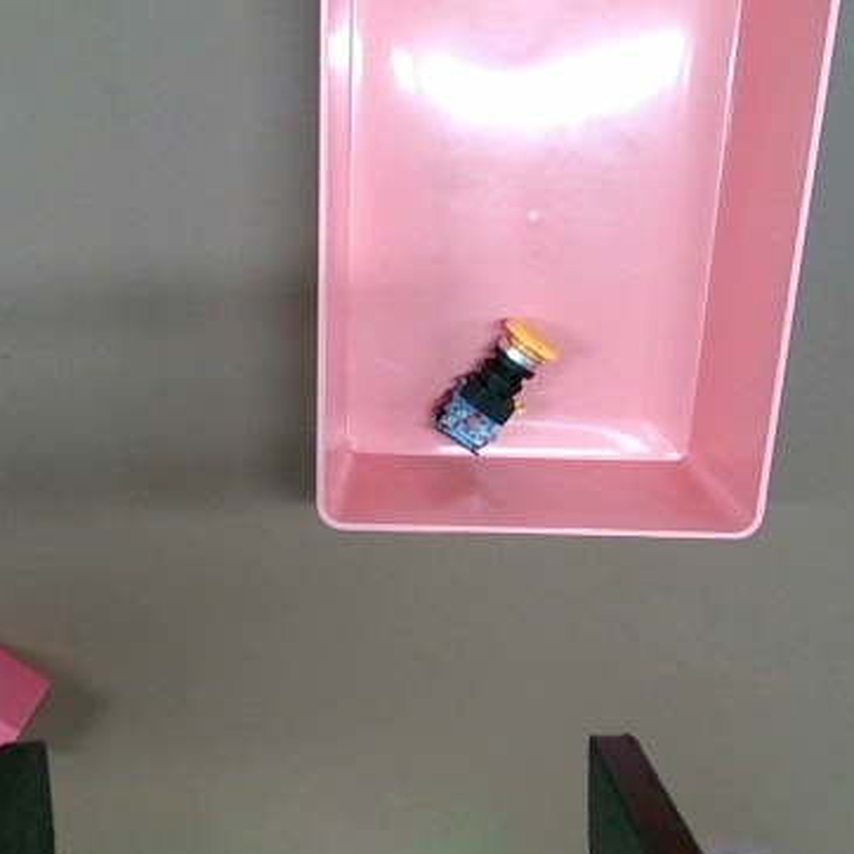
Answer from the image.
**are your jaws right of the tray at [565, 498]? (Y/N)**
N

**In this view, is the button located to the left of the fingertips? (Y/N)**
N

